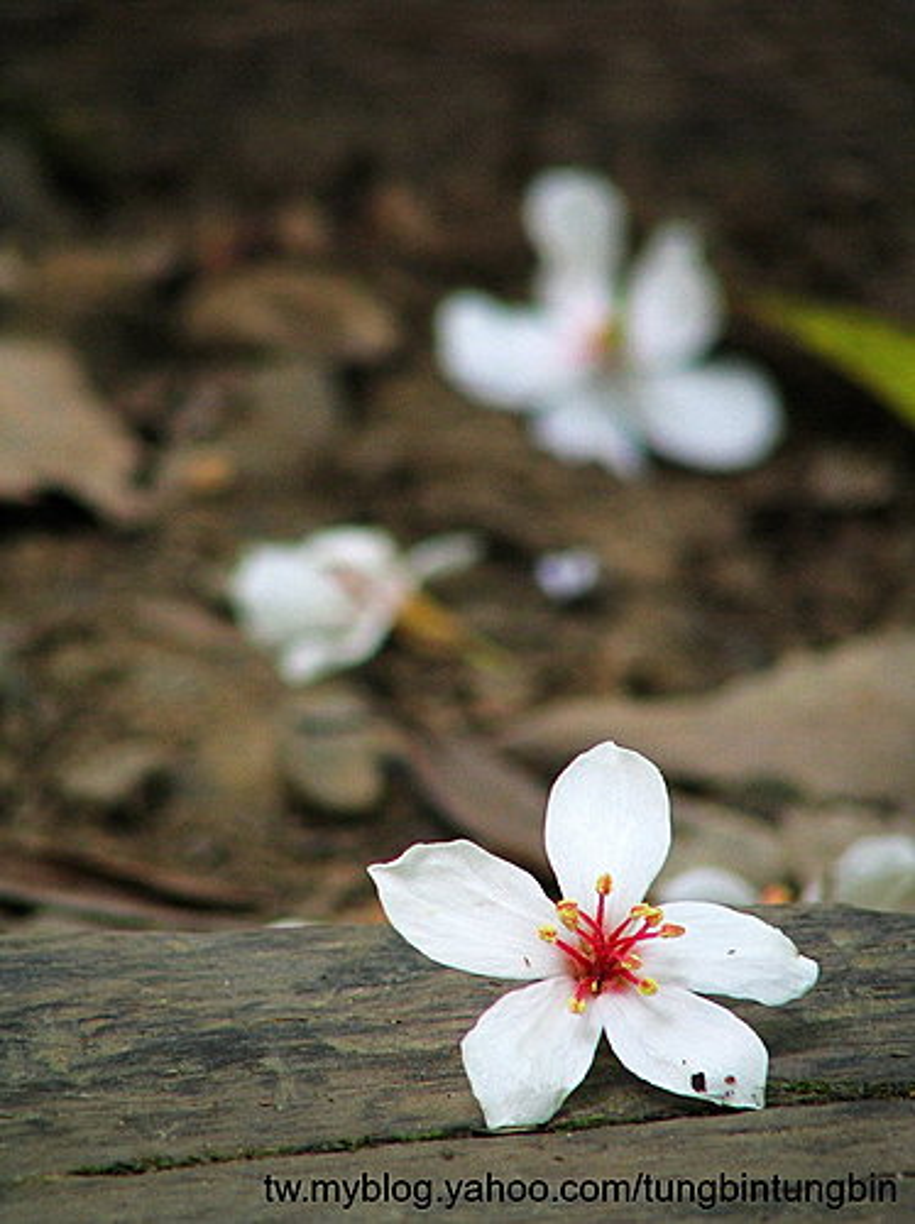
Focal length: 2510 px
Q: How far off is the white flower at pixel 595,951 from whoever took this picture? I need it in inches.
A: Roughly 9.4 in.
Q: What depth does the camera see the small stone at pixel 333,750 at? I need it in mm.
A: Roughly 345 mm from the viewpoint.
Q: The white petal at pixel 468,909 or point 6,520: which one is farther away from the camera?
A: point 6,520
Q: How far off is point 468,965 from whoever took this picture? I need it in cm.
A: 23.6 cm, roughly.
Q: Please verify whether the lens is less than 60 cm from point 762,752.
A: yep
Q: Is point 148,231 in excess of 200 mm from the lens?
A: yep
